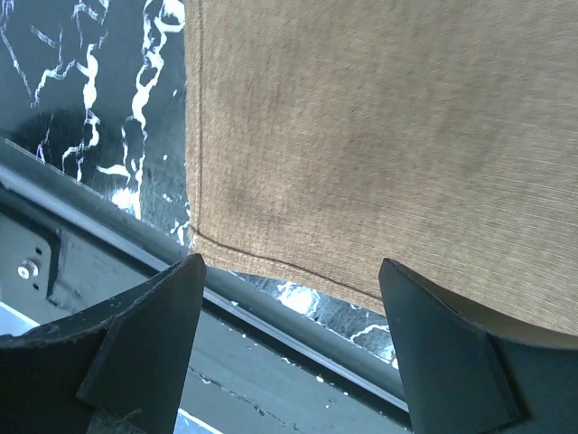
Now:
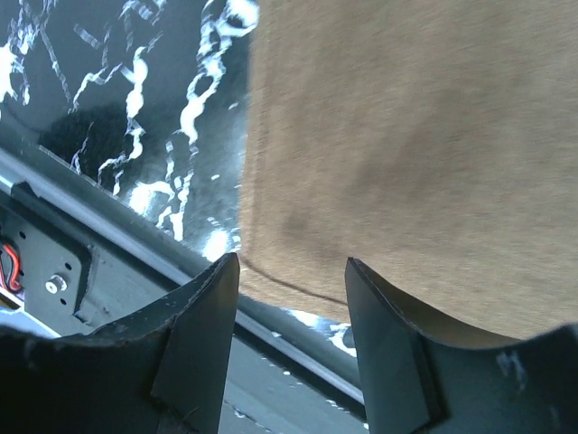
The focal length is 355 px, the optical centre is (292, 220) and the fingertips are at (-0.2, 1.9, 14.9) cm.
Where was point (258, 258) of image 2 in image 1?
[206, 226]
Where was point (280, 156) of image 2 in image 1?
[217, 133]
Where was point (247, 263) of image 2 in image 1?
[196, 232]
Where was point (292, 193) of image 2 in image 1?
[230, 166]
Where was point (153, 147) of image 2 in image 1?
[109, 134]
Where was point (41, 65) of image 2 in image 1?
[3, 64]
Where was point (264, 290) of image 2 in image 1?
[214, 255]
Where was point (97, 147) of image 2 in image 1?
[59, 137]
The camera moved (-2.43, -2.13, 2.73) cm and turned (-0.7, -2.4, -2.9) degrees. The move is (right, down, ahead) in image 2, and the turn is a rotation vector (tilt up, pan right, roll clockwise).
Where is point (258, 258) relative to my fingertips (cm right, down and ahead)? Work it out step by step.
In image 1: (206, 226)
Lens distortion: small
Without the rotation = (206, 226) rotated by (0.7, 2.4, 2.9) degrees = (222, 218)
Shift in y = 218 - 258 = -40 px
Pixels from centre = 218 - 220 = -2 px
Depth = (focal length · move down - pixels from centre · move ahead) / shift = (355 · (-2.13) - (-2) · 2.73) / (-40) = (-756.15 - (-5.46)) / (-40) = -750.69 / (-40) = 18.8 cm
Right of the camera = (x - centre x) · depth / focal length = (258 - 292) · 18.8 / 355 = -1.8 cm
Down from the camera = (y - centre y) · depth / focal length = (258 - 220) · 18.8 / 355 = 2.0 cm
From the fingertips = (right, down, depth) - fingertips = (-1.8, 2.0, 18.8) - (-0.2, 1.9, 14.9) = (-1.6, 0.1, 3.9) cm
Between the fingers? no
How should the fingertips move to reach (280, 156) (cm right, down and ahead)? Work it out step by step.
In image 1: (217, 133)
Lens distortion: small
Without the rotation = (217, 133) rotated by (0.7, 2.4, 2.9) degrees = (237, 126)
Shift in x = 237 - 280 = -43 px
Pixels from centre = 237 - 292 = -55 px
Depth = (focal length · move right - pixels from centre · move ahead) / shift = (355 · (-2.43) - (-55) · 2.73) / (-43) = (-862.65 - (-150.15)) / (-43) = -712.5 / (-43) = 16.6 cm
Right of the camera = (x - centre x) · depth / focal length = (280 - 292) · 16.6 / 355 = -0.6 cm
Down from the camera = (y - centre y) · depth / focal length = (156 - 220) · 16.6 / 355 = -3.0 cm
From the fingertips = (right, down, depth) - fingertips = (-0.6, -3.0, 16.6) - (-0.2, 1.9, 14.9) = (-0.4, -4.9, 1.7) cm
Between the fingers? no
